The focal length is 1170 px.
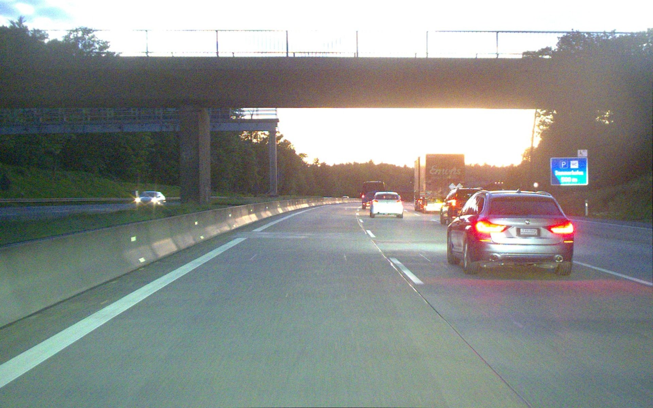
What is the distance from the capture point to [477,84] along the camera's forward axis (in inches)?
1773

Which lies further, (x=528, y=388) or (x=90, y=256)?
(x=90, y=256)

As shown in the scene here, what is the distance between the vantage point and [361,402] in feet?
26.5

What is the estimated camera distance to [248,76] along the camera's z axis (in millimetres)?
45198

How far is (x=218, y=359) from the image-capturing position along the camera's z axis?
10118mm

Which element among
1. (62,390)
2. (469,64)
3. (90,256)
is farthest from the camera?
(469,64)

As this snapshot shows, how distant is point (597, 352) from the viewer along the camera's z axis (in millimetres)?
10516

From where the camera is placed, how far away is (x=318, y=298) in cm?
1535

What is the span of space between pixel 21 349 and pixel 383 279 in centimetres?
890

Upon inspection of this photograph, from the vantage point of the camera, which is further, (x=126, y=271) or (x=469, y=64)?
(x=469, y=64)

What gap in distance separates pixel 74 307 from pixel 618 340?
6.43m

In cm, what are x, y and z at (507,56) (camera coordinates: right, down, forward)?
(685, -533, 4353)

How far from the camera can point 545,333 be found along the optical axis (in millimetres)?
11983

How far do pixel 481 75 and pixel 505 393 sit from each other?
37290 millimetres

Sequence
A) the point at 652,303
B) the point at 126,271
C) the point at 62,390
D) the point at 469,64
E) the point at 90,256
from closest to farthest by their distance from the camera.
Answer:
1. the point at 62,390
2. the point at 652,303
3. the point at 90,256
4. the point at 126,271
5. the point at 469,64

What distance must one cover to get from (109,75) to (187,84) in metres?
3.08

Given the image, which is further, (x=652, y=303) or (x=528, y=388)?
(x=652, y=303)

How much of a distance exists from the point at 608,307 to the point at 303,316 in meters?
4.02

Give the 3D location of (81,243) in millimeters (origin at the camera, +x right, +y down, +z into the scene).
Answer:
(-3457, 621, 16591)

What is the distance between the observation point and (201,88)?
4527 cm

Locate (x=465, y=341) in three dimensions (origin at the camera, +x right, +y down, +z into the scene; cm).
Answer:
(137, 136, 1128)

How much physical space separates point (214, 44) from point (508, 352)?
114 feet

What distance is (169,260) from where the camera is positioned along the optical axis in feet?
74.8
